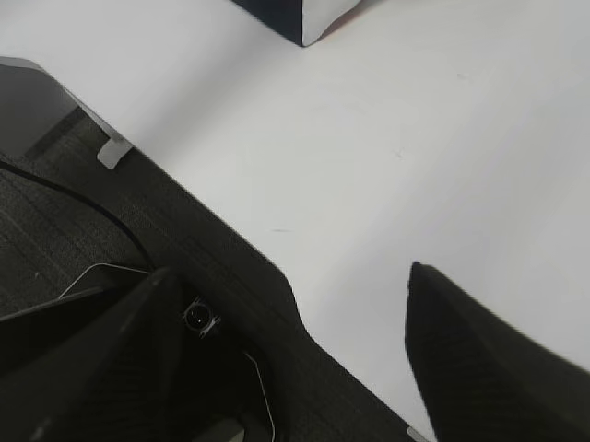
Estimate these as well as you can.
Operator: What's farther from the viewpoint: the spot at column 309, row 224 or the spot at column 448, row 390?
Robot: the spot at column 309, row 224
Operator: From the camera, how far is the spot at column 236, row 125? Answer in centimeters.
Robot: approx. 41.4 cm
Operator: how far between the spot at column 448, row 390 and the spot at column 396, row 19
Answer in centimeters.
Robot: approx. 42.0 cm
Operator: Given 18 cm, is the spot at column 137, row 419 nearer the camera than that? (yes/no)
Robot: yes
